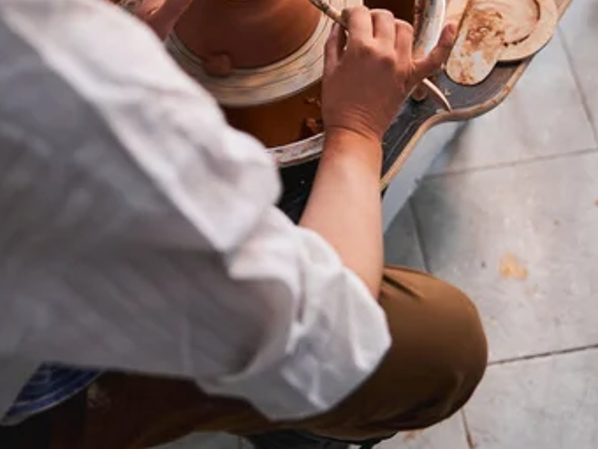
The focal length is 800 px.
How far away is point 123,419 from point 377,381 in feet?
0.95

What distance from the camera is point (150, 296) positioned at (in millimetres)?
600

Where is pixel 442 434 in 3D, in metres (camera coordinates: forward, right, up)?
(1.57, 0.27, -0.40)

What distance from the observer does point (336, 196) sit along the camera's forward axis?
903 millimetres

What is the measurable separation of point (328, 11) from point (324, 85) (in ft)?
0.51

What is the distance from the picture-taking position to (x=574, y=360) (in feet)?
5.32

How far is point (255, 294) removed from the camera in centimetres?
63

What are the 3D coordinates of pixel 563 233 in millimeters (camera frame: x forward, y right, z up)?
(1732, 564, -18)

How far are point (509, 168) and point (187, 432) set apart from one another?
43.1 inches

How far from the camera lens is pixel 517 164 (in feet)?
5.91

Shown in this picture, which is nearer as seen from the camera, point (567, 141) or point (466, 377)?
point (466, 377)

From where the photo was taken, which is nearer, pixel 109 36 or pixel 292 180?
pixel 109 36

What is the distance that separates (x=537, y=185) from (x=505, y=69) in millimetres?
639

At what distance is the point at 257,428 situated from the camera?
3.20ft

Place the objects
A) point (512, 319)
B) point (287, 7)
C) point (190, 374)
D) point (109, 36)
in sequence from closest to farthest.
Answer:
point (109, 36) < point (190, 374) < point (287, 7) < point (512, 319)

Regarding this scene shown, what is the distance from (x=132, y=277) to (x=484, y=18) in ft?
2.76

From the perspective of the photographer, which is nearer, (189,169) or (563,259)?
(189,169)

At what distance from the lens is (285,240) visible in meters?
0.65

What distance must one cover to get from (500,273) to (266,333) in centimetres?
114

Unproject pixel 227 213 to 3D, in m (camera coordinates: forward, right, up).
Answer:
(0.58, -0.05, 0.01)

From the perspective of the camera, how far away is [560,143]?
1.81 metres

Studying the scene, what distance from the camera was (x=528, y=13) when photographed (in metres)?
1.23

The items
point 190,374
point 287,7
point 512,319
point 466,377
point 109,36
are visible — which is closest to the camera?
point 109,36
